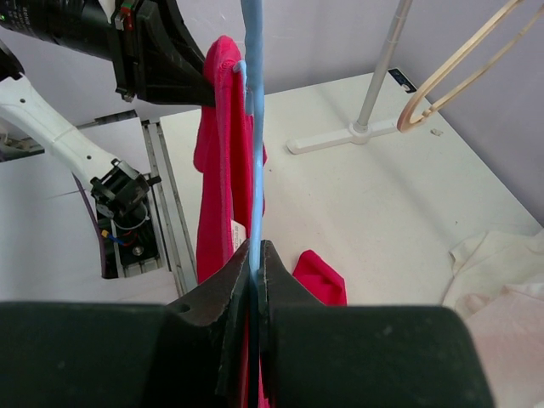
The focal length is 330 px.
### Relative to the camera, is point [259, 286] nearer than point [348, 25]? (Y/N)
Y

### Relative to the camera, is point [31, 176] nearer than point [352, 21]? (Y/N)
Y

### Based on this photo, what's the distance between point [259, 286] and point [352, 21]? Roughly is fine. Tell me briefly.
About 92 cm, straight-line.

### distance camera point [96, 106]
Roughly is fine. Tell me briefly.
Point [96, 106] sits about 79 cm away.

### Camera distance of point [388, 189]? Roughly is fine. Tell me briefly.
The depth is 73 cm.

